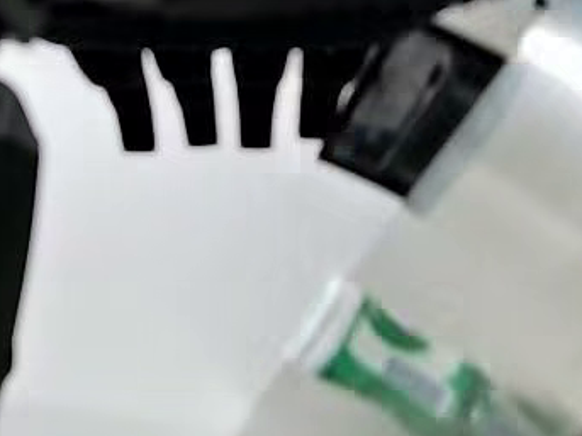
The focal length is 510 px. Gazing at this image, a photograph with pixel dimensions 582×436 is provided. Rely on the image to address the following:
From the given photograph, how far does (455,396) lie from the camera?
0.256 m

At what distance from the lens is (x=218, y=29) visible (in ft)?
0.217

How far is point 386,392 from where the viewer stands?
0.837 ft

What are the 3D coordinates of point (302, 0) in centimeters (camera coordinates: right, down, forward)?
(0.1, -2.7, 6.1)

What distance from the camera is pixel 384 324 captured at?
26.6cm

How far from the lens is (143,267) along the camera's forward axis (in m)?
0.832

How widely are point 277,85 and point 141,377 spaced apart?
800 millimetres

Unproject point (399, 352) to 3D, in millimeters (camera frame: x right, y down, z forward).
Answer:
(51, 63, 260)

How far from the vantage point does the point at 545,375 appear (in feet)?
0.781

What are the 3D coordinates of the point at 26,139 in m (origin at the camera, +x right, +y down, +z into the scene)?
(-0.037, -0.011, 0.068)

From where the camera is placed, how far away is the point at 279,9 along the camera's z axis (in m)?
0.063

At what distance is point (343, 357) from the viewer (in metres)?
0.254

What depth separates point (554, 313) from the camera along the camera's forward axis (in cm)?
25.6
